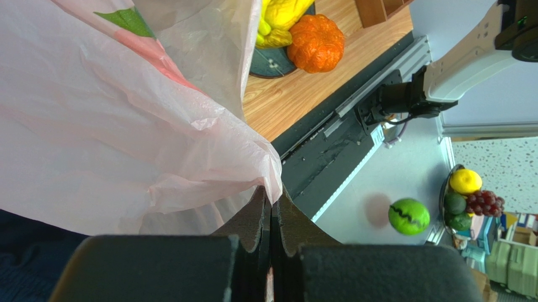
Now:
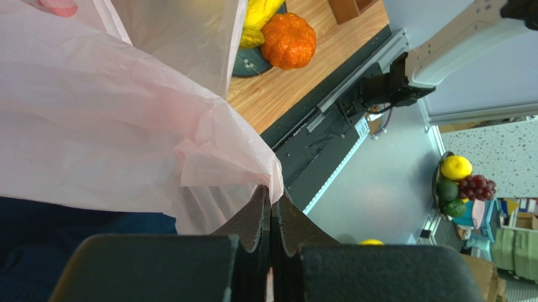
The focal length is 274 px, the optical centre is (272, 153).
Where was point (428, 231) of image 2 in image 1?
[432, 242]
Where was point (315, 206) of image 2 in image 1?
[325, 213]
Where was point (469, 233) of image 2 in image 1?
[465, 244]
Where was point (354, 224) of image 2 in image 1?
[361, 232]
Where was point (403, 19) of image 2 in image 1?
[427, 26]
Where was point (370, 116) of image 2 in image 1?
[385, 124]
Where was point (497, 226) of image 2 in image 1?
[494, 239]
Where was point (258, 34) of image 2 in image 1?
[287, 35]
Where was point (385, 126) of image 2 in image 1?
[400, 135]
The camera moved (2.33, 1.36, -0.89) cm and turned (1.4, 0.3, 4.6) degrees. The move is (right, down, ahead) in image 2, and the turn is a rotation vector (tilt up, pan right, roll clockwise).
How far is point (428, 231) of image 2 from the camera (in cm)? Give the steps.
In image 1: (432, 242)
Lens distortion: small
Without the rotation = (432, 242) rotated by (-1.4, -0.3, -4.6) degrees = (438, 236)
Disparity in x = 438 - 428 = 10 px
Pixels from centre = 438 - 272 = 166 px
Depth = (focal length * move right - pixels from centre * move ahead) / disparity = (274 * 2.33 - 166 * (-0.89)) / 10 = (638.42 - (-147.74)) / 10 = 786.16 / 10 = 78.6 cm
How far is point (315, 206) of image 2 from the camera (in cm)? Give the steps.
In image 1: (325, 213)
Lens distortion: small
Without the rotation = (325, 213) rotated by (-1.4, -0.3, -4.6) degrees = (329, 216)
Disparity in x = 329 - 315 = 14 px
Pixels from centre = 329 - 272 = 57 px
Depth = (focal length * move right - pixels from centre * move ahead) / disparity = (274 * 2.33 - 57 * (-0.89)) / 14 = (638.42 - (-50.73)) / 14 = 689.15 / 14 = 49.2 cm
